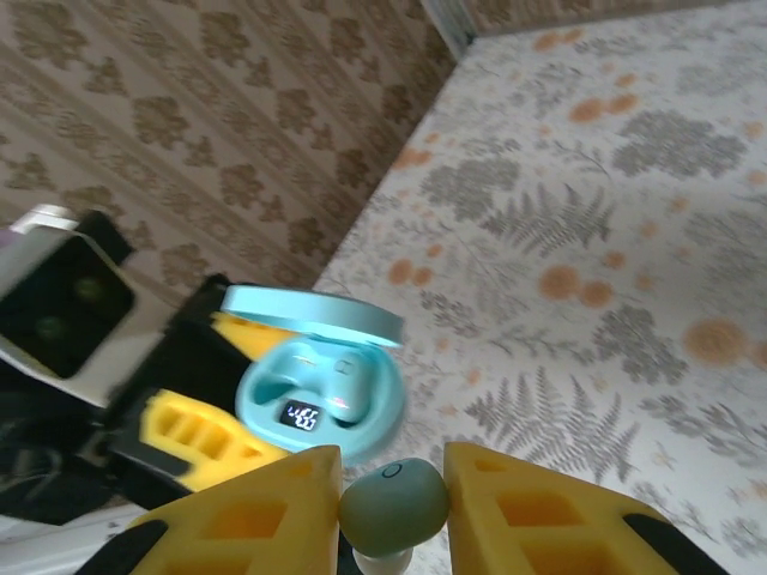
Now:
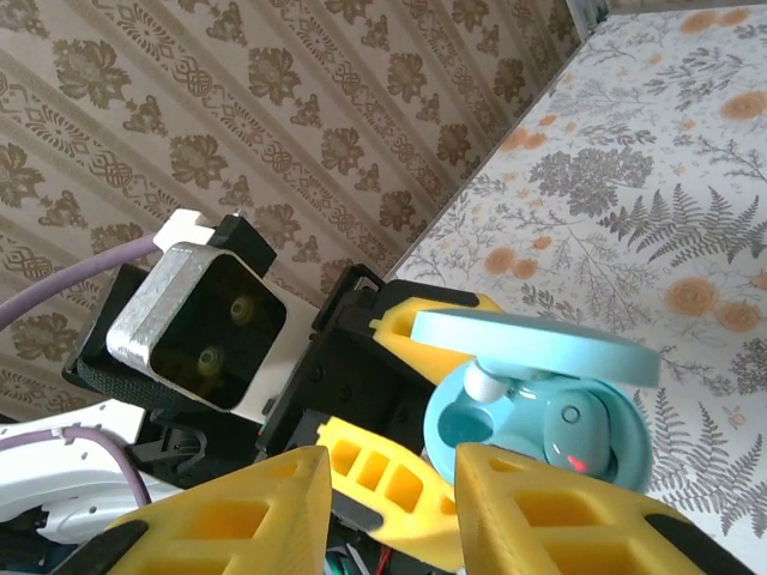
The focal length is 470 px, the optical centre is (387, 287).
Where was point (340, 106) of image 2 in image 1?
[233, 144]
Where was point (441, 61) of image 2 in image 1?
[327, 93]
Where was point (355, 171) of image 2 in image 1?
[257, 204]
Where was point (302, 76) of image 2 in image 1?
[190, 120]
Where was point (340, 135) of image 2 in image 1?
[237, 172]
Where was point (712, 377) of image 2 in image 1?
[579, 351]
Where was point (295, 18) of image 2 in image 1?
[174, 67]
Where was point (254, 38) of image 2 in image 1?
[135, 89]
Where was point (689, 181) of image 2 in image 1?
[549, 180]
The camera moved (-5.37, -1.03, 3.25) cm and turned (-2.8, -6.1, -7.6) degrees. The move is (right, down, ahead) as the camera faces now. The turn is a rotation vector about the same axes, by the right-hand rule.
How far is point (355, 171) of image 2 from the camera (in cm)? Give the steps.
Same point in image 1: (257, 204)
Lens distortion: small
Corrected for the turn = (257, 204) rotated by (2.8, 6.1, 7.6) degrees = (322, 169)
Parallax in x = 322 - 355 = -33 px
Pixels from centre = 322 - 387 = -65 px
Depth = (focal length * move right - pixels from centre * move ahead) / parallax = (470 * (-5.37) - (-65) * 3.25) / (-33) = (-2523.9 - (-211.25)) / (-33) = -2312.65 / (-33) = 70.1 cm
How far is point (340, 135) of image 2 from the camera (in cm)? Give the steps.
Same point in image 1: (237, 172)
Lens distortion: small
Corrected for the turn = (237, 172) rotated by (2.8, 6.1, 7.6) degrees = (306, 135)
Parallax in x = 306 - 340 = -34 px
Pixels from centre = 306 - 387 = -81 px
Depth = (focal length * move right - pixels from centre * move ahead) / parallax = (470 * (-5.37) - (-81) * 3.25) / (-34) = (-2523.9 - (-263.25)) / (-34) = -2260.65 / (-34) = 66.5 cm
